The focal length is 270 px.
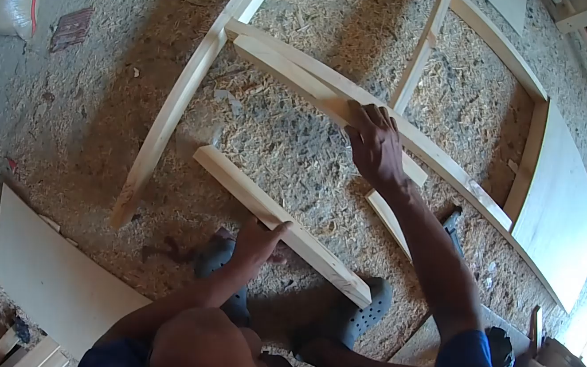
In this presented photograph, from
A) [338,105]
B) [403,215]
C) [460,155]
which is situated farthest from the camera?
[460,155]

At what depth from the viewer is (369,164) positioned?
0.418 metres

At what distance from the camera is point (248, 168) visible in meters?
0.582

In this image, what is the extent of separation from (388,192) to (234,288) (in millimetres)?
288

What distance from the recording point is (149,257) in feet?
1.934

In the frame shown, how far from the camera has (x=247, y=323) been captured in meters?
0.537

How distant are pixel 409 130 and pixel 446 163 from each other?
12.5cm

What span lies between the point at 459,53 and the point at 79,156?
1.086 m

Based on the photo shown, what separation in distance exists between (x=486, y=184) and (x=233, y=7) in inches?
30.59

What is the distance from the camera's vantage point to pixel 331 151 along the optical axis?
23.09 inches

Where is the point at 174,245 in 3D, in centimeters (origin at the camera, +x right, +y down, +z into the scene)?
(-27.6, 14.8, 58.2)

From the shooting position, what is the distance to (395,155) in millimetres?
413

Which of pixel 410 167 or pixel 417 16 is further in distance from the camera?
pixel 417 16

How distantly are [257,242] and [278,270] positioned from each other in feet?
0.583

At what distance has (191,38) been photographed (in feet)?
1.810

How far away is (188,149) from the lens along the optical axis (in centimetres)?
57.0

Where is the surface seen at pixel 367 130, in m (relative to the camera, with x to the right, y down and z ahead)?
(0.117, -0.081, 0.410)

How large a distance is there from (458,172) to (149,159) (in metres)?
0.677

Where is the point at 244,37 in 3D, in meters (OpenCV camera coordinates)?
(-0.078, -0.258, 0.426)

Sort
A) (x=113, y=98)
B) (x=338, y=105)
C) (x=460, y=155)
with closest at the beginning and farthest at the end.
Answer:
(x=338, y=105) → (x=113, y=98) → (x=460, y=155)

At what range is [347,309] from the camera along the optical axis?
1.852 ft
